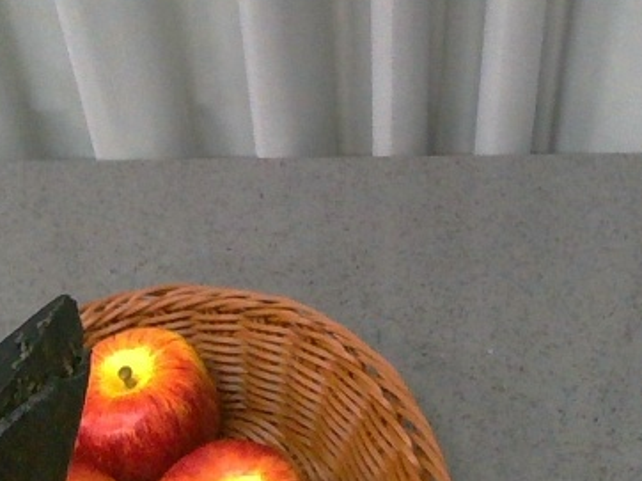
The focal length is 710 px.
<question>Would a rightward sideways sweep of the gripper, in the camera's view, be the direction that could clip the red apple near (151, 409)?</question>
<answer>no</answer>
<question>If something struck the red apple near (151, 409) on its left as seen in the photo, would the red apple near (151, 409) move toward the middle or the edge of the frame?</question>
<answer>the middle</answer>
